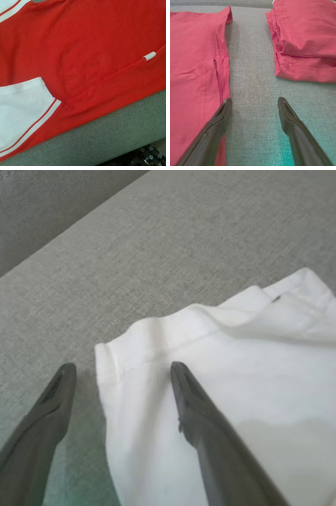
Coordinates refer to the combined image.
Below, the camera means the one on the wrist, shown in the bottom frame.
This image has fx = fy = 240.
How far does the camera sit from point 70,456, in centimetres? 9 centimetres
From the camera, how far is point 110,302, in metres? 0.12 metres
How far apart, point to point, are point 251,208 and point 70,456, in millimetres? 156 millimetres
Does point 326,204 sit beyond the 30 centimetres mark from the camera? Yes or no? no
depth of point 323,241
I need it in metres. 0.14 metres
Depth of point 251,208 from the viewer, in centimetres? 15 centimetres
